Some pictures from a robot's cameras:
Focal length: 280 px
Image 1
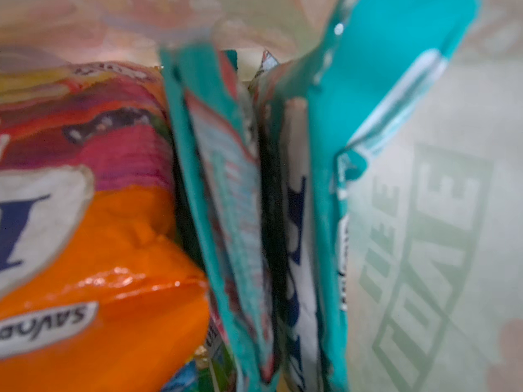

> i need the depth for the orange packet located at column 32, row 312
Somewhere near 5.5 centimetres.
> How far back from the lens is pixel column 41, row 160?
Roughly 6.8 centimetres.
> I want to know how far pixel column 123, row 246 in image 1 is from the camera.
It's roughly 6.3 centimetres from the lens.
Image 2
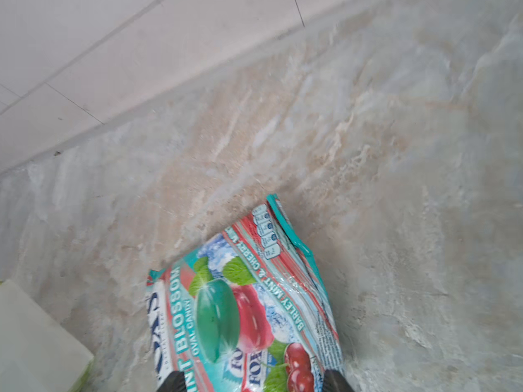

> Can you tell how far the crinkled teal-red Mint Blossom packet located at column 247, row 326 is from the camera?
About 18.0 centimetres.
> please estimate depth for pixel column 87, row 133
44.7 centimetres or so.
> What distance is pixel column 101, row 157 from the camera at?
It's about 38.3 centimetres away.
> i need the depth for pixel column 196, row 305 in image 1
Estimated at 6.8 centimetres.
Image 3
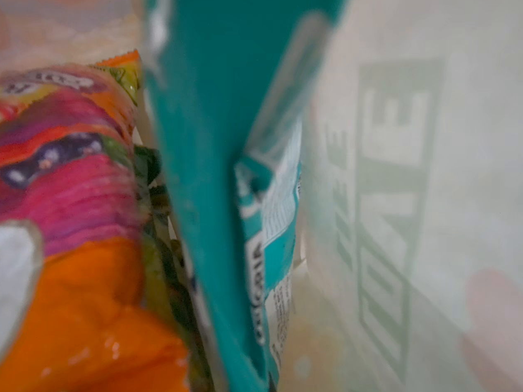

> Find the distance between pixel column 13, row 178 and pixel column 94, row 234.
Around 2.7 centimetres.
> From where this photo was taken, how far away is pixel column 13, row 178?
Estimated at 6.8 centimetres.
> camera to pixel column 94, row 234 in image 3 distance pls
Close to 6.3 centimetres.
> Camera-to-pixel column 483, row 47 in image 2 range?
That's 20.3 centimetres.
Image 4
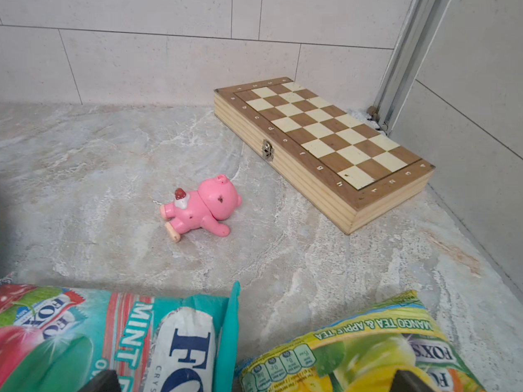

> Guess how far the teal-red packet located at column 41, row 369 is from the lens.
Roughly 11.6 centimetres.
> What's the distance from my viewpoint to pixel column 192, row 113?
That's 38.2 centimetres.
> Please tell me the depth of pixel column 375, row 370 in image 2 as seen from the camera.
I'd estimate 16.0 centimetres.
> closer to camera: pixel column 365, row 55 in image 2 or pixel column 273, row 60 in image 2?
Pixel column 365, row 55 in image 2 is in front.
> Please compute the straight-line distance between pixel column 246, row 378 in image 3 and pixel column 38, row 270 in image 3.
approx 5.4 centimetres
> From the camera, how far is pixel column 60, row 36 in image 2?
Around 31.6 centimetres.
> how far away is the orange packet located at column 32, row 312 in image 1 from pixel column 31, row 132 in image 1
About 4.4 centimetres, straight-line.
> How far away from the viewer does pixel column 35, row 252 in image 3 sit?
Maybe 5.9 centimetres.
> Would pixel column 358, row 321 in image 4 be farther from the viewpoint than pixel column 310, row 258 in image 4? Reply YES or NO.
NO
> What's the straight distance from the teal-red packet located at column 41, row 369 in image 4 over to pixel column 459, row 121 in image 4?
I get 42.3 centimetres.
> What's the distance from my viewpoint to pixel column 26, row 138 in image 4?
Depth: 30.1 centimetres.
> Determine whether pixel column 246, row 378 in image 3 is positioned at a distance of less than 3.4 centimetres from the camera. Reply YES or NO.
NO
